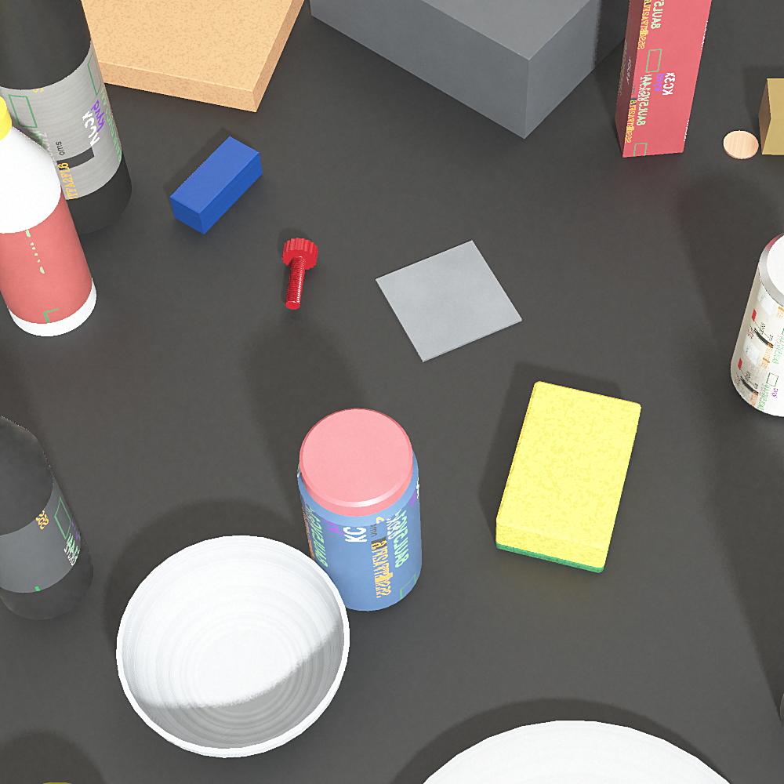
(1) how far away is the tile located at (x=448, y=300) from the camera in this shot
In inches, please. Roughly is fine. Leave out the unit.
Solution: 42
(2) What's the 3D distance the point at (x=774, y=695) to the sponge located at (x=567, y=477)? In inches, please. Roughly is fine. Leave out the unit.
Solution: 7
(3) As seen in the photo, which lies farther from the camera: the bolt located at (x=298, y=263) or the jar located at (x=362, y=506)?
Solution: bolt
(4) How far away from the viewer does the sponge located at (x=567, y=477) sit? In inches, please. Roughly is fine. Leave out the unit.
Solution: 38
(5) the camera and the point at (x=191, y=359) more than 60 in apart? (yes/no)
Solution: no
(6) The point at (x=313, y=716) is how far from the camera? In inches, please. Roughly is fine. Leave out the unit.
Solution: 34
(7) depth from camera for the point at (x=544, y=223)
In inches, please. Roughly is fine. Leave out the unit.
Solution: 44
